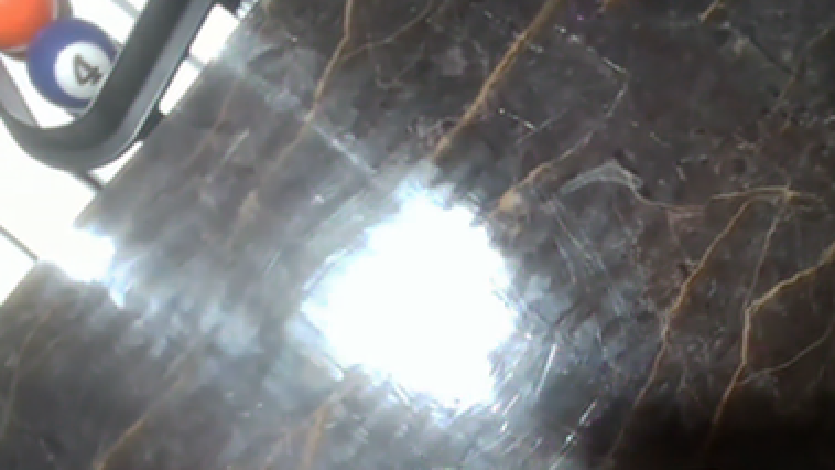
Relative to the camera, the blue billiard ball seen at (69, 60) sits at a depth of 28.6 centimeters.
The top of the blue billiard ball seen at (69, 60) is 1.5 centimeters above the table.
